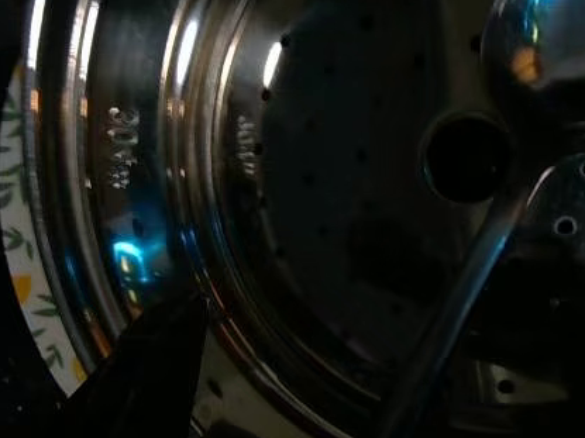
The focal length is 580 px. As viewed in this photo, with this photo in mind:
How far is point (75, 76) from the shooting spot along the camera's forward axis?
0.165m

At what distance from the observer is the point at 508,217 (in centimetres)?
12.5

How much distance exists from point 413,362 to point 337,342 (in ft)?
0.251

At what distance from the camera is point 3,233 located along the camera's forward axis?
0.824 feet

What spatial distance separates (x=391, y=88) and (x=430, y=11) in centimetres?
2.3

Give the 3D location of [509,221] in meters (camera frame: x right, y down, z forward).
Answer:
(0.048, 0.001, 0.124)

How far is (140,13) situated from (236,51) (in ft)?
0.109

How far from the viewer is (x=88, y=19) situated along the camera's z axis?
0.157 meters

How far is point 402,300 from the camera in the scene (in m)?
0.172

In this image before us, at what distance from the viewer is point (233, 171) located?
0.192 meters

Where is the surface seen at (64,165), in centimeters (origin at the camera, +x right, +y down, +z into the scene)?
(-6.6, -1.5, 16.9)

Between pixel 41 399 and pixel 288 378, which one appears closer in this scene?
pixel 288 378

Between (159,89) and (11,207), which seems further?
(11,207)

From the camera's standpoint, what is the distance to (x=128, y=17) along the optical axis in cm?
16.5

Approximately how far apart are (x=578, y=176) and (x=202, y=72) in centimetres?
11.6

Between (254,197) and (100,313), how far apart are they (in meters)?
0.064

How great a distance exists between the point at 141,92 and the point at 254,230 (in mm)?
55

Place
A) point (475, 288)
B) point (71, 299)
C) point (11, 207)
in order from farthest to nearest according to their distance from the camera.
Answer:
1. point (11, 207)
2. point (71, 299)
3. point (475, 288)

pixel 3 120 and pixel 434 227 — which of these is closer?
pixel 434 227

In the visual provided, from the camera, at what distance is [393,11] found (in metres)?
0.162

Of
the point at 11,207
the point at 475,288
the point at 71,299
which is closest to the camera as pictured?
the point at 475,288

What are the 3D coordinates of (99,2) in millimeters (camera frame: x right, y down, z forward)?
(-51, -58, 157)

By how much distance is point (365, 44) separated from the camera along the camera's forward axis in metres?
0.169
